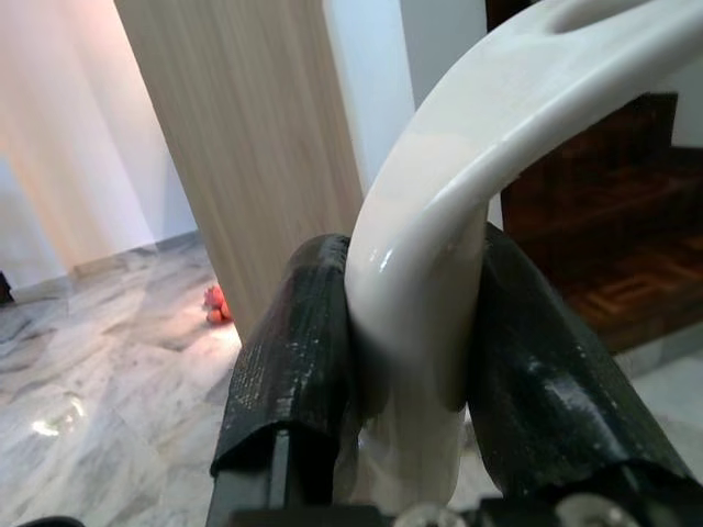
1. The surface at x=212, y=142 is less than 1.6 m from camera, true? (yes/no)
Yes.
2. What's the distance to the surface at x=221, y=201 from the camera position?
1.081 m.
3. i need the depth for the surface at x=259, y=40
0.990 m.
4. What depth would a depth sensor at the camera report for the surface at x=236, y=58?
0.991 m.
